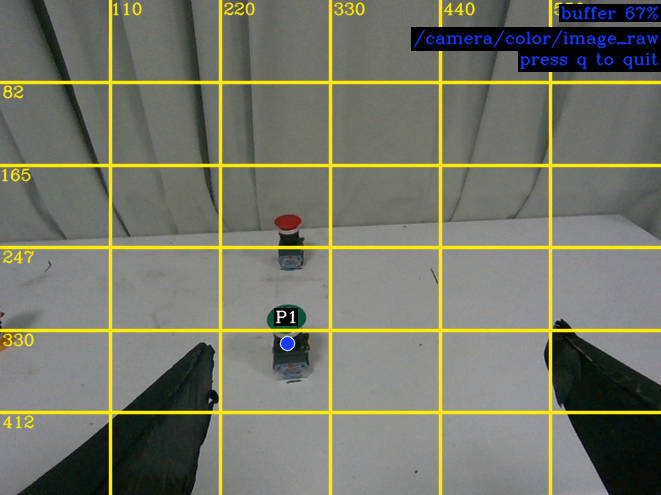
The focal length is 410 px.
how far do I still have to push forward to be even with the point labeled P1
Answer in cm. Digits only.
23.1
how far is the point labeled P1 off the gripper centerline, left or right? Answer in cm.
left 5.2
